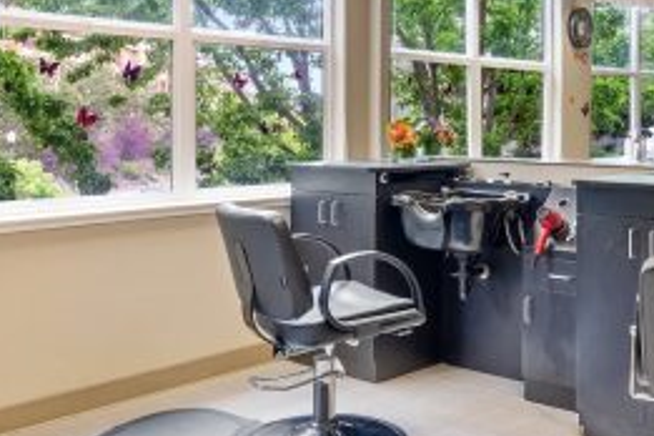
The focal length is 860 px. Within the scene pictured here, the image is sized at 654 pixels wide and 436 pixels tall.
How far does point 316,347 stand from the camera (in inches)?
115

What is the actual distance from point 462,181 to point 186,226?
4.39 feet

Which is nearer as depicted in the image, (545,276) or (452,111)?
(545,276)

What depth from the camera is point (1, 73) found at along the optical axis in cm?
363

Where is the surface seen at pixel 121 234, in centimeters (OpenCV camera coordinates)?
(-85, 5, 389)

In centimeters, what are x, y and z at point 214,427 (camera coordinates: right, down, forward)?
(-42, 80, 358)

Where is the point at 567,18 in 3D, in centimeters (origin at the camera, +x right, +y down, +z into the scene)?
(120, -100, 413)

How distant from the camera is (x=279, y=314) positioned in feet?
9.49

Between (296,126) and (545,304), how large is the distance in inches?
65.0

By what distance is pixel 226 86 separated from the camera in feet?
14.1

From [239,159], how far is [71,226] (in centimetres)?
94

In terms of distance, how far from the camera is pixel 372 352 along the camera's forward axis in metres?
4.08

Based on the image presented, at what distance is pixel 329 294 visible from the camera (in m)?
2.89

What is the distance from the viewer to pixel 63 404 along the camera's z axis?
3.78 metres

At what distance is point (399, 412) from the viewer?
12.0ft

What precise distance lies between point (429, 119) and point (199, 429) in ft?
6.65

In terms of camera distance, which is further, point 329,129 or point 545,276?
point 329,129

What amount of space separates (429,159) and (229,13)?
4.16 feet

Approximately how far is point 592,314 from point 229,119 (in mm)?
2043

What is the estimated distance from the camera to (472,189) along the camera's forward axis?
4127 millimetres

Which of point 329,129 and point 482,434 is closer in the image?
point 482,434
